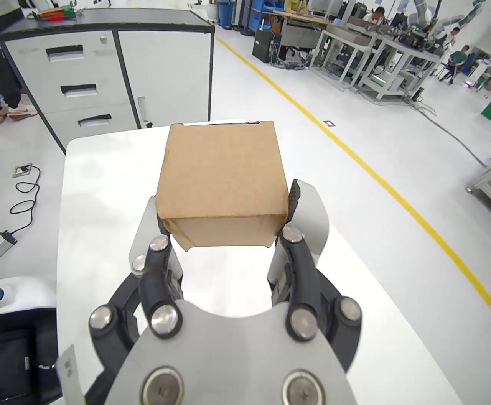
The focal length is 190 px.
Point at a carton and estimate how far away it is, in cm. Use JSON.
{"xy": [222, 181], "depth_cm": 10.5}
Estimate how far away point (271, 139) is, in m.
0.12
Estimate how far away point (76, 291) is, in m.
0.31
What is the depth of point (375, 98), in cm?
291.4
